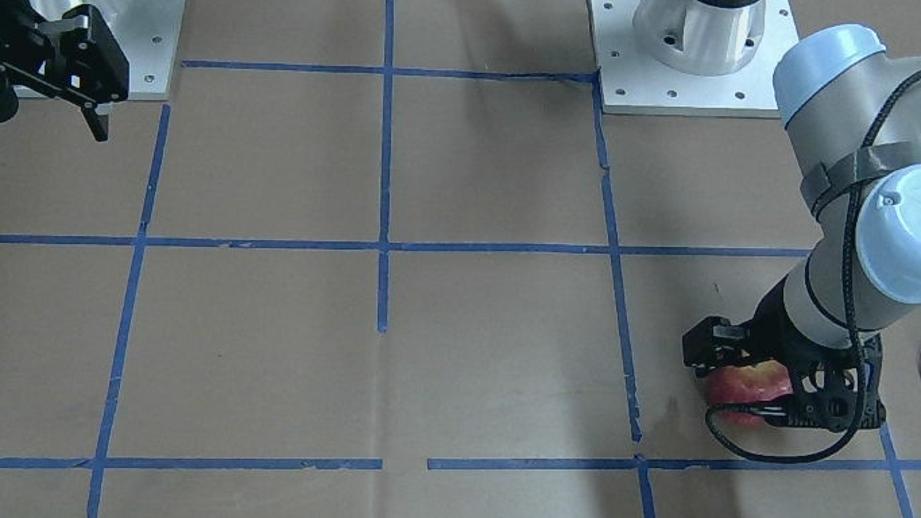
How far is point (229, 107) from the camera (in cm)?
105.2
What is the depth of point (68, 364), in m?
0.890
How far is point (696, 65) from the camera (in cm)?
108.7
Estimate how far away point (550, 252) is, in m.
0.979
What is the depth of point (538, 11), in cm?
114.9
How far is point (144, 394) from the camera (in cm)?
87.6
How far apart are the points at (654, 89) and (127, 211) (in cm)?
60.1
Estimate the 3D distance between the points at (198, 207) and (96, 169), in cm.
12.0
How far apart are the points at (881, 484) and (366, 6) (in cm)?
78.4
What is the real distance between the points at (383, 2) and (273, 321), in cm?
46.1
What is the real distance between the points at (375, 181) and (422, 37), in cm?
22.2
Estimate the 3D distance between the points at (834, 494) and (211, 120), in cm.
74.7
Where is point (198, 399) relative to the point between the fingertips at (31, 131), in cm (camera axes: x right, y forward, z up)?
4.6, 24.4, -20.0
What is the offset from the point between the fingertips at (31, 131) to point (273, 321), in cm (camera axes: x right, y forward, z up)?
10.6, 29.0, -12.7
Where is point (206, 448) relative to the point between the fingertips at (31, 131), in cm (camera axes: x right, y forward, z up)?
5.9, 22.3, -24.3
